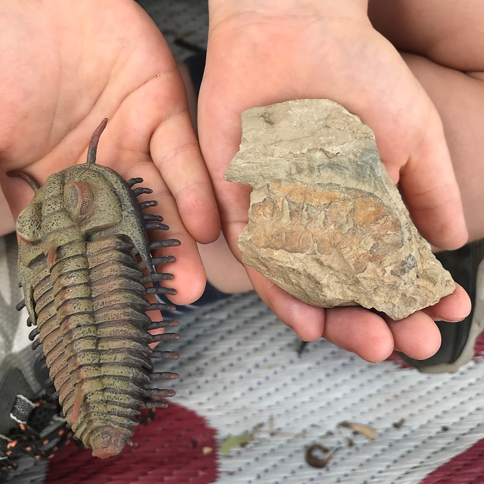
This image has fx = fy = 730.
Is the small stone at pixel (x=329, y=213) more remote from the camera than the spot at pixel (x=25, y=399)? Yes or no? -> no
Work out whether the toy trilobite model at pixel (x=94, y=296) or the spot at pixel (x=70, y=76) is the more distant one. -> the spot at pixel (x=70, y=76)
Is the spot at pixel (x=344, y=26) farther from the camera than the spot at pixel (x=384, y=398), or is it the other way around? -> the spot at pixel (x=384, y=398)
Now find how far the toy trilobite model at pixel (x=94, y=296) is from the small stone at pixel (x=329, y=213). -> approximately 0.083 m
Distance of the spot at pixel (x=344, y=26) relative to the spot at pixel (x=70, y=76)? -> approximately 0.109 m
